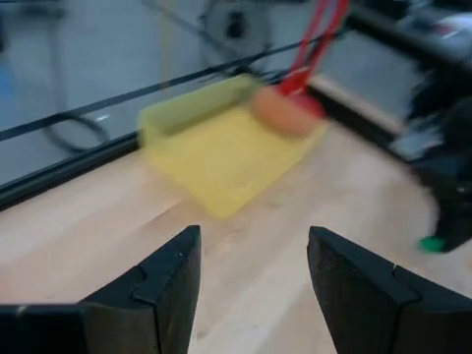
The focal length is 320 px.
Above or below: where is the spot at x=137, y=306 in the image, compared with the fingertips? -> below
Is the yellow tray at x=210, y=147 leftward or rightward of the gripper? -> left
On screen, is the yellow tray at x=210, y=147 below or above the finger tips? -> above
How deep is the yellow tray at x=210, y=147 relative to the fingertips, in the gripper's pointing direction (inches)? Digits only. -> 16.4
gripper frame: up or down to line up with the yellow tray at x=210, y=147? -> down
